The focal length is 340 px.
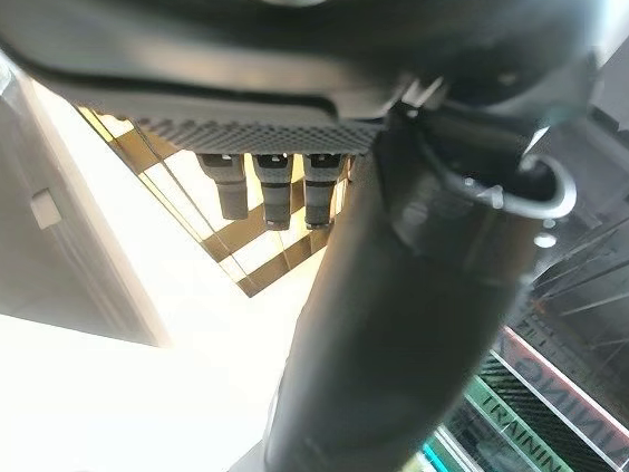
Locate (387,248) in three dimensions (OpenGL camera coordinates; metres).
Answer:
(0.012, -0.002, -0.055)

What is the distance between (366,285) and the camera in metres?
0.06

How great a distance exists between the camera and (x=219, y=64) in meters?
0.05

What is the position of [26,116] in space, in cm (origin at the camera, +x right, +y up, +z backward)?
(-31.3, 12.9, -37.8)

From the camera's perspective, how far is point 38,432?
90 millimetres

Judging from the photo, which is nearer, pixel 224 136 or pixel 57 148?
pixel 224 136

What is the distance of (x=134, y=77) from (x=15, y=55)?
0.052ft

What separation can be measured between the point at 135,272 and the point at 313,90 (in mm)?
303

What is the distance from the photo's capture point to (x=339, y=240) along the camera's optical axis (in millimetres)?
64

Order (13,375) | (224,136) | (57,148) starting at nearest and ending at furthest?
(224,136) < (13,375) < (57,148)

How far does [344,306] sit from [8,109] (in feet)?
1.60

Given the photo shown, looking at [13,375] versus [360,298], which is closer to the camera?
[360,298]

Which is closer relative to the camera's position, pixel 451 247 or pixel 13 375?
pixel 451 247

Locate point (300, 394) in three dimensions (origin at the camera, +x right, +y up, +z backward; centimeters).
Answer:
(-0.3, -3.4, -7.2)

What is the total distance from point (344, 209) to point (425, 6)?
1.29 inches

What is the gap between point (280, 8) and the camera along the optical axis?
4.2 cm

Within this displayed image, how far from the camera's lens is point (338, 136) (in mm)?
66

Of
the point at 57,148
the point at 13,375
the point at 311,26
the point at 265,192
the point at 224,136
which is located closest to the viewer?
the point at 311,26

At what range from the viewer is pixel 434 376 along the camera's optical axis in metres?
0.06

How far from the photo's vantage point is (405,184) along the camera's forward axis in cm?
5.3

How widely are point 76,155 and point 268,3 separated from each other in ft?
1.37

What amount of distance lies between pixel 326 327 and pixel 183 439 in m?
0.11

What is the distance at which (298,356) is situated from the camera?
0.07 m
